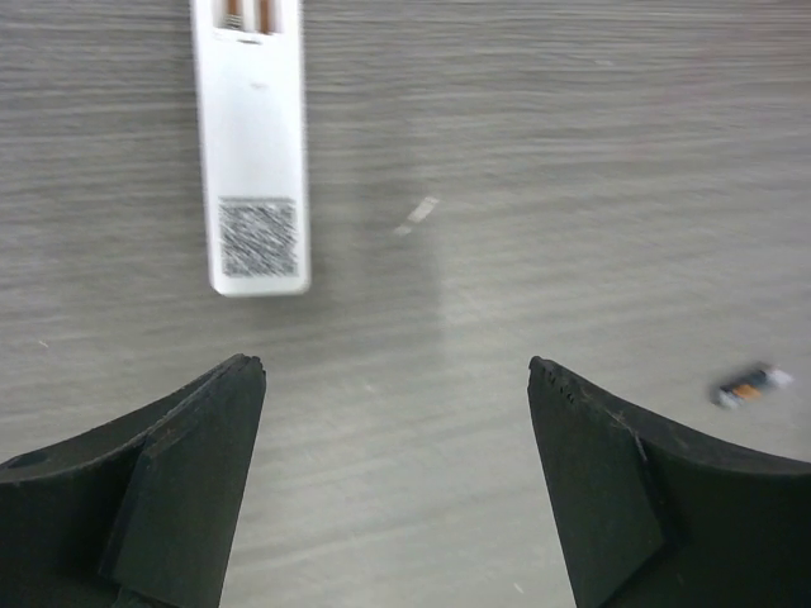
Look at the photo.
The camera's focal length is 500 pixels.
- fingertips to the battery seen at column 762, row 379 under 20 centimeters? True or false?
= false
